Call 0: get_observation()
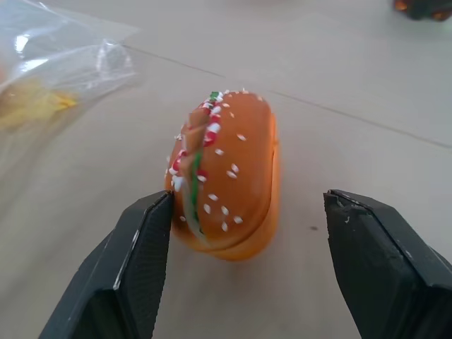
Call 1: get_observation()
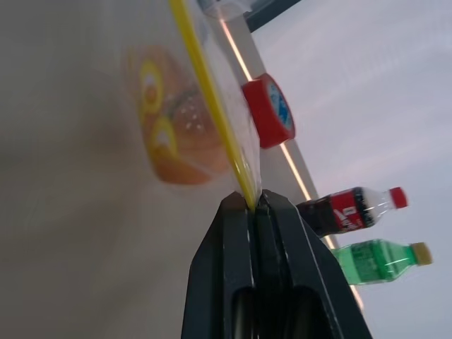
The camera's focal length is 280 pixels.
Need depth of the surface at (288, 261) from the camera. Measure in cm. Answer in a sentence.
The surface at (288, 261) sits about 6.2 cm away.
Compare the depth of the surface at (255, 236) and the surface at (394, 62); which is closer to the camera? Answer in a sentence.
The surface at (255, 236) is closer to the camera.
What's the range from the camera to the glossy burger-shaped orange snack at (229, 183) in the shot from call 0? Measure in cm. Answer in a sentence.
It's roughly 8.9 cm from the lens.
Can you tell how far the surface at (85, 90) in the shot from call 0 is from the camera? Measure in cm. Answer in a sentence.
I'd estimate 18.5 cm.
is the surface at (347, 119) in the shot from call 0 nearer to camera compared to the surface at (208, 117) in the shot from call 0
no
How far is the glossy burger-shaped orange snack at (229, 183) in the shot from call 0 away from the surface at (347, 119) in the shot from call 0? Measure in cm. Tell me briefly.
About 12.6 cm apart.
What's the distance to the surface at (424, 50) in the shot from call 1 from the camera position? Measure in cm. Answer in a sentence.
It's roughly 64.3 cm from the lens.
